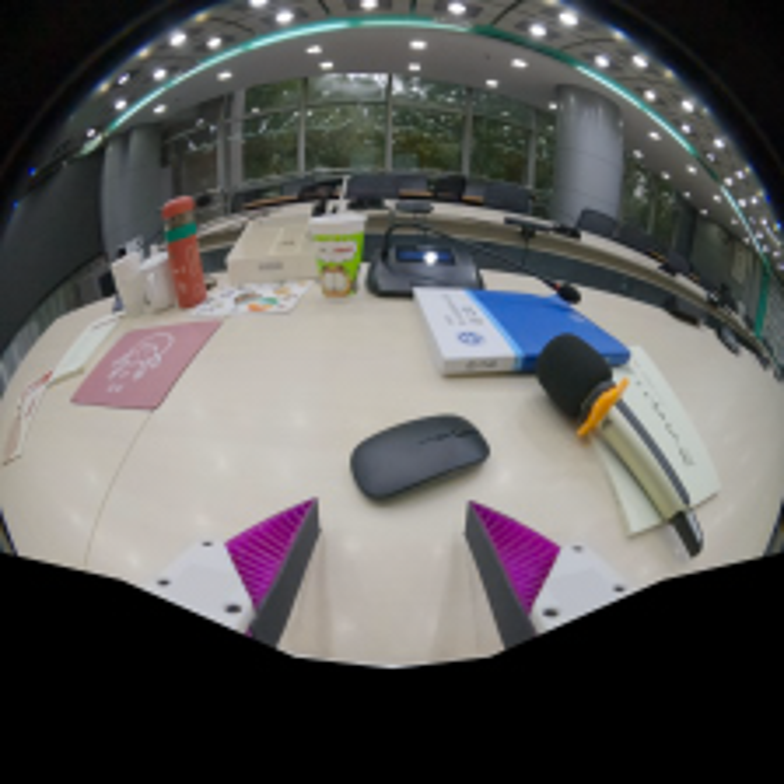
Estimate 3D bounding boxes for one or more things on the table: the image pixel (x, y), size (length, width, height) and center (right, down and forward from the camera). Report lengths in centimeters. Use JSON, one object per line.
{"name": "black computer mouse", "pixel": [397, 460], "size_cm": [10.4, 5.2, 2.3], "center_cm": [2.1, 5.1, 23.4]}

